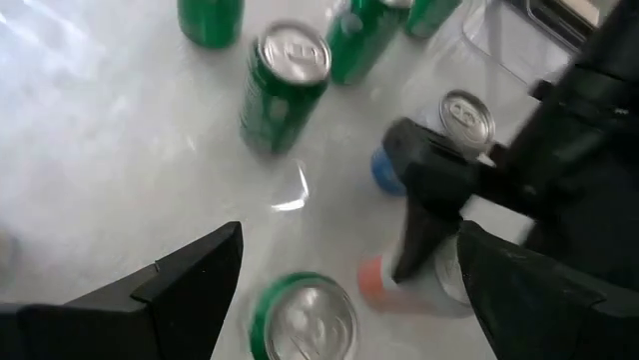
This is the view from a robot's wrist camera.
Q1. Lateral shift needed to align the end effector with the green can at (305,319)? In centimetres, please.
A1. left by 2.0

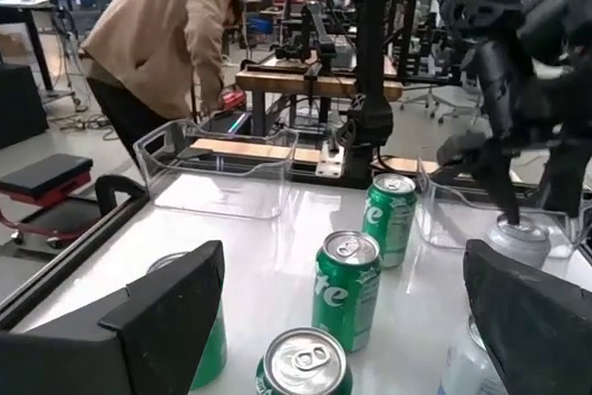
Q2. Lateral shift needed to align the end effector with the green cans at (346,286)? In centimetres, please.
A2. right by 2.0

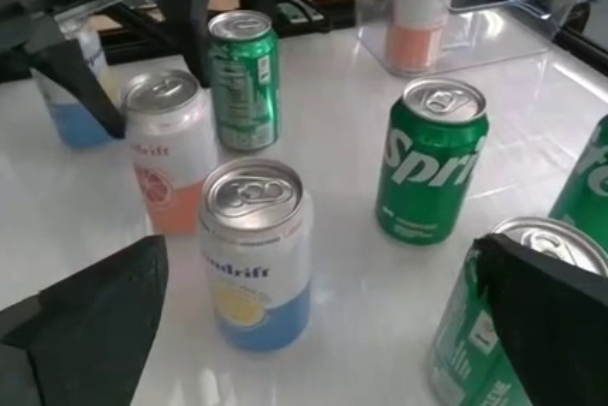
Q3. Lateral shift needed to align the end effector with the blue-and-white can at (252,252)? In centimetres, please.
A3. left by 2.6

